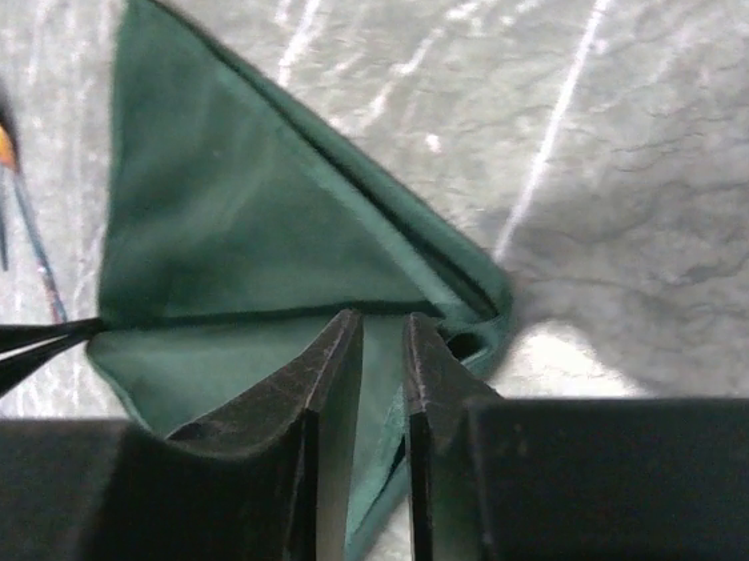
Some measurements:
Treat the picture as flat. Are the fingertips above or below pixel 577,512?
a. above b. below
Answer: a
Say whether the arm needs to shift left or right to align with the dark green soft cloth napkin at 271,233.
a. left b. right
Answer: a
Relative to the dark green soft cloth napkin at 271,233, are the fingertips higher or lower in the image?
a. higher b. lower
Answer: b
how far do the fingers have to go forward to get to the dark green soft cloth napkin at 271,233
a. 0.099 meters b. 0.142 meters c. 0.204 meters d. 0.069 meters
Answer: d
